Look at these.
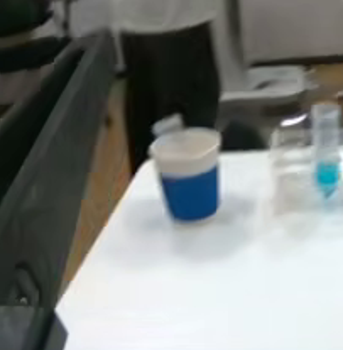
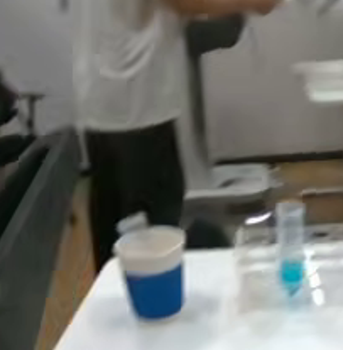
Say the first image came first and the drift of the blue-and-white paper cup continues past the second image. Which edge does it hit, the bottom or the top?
The bottom.
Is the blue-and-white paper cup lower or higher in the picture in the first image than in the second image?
Higher.
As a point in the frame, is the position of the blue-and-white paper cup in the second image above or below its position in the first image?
Below.
